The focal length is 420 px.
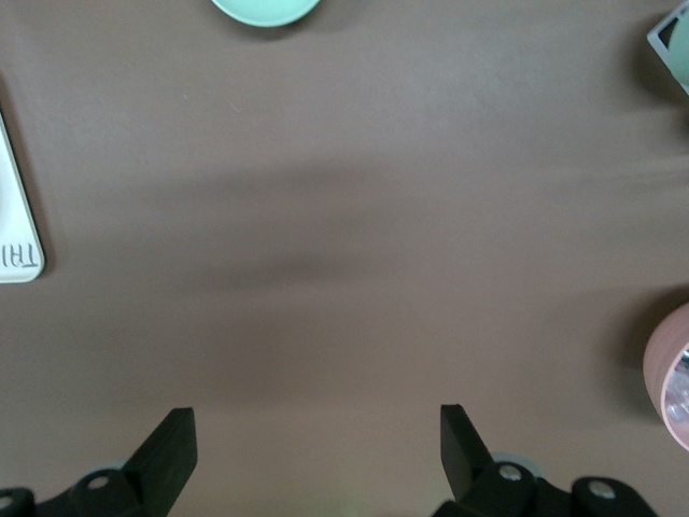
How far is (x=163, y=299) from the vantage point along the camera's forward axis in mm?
538

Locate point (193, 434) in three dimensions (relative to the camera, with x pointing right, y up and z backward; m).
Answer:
(-0.055, -0.063, -0.149)

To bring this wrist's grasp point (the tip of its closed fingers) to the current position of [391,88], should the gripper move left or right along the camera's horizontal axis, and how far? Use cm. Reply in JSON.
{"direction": "right", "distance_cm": 5.8}

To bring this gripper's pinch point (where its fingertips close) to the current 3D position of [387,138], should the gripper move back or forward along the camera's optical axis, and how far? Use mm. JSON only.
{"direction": "forward", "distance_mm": 293}

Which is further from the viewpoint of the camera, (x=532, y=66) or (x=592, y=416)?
(x=592, y=416)

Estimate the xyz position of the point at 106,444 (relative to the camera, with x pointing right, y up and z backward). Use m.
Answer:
(-0.362, -0.277, -0.620)

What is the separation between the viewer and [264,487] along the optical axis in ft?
2.04

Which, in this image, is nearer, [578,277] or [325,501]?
[578,277]

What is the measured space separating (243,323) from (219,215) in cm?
14.3

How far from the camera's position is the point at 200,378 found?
57.1cm

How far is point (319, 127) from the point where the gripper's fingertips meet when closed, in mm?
360

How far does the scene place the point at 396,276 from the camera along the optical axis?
19.91 inches

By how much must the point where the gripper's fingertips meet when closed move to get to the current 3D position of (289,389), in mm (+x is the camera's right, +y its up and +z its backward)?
(-68, -116, -403)

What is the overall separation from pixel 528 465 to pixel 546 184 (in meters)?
0.39

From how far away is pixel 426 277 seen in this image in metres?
0.50

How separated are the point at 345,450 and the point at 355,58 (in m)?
0.51

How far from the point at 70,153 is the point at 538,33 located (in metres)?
0.53

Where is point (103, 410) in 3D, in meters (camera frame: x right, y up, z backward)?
(-0.354, -0.219, -0.601)

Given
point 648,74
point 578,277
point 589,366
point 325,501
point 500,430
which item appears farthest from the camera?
point 325,501

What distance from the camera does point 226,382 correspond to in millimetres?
571

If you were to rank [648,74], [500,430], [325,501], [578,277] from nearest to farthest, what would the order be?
[648,74] < [578,277] < [500,430] < [325,501]

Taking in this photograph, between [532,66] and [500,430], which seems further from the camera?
[500,430]

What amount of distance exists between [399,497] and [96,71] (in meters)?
0.68

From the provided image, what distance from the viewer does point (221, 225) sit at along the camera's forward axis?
50.2 centimetres

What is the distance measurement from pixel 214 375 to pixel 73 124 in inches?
13.94

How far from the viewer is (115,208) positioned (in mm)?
504

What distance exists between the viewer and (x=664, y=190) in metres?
0.45
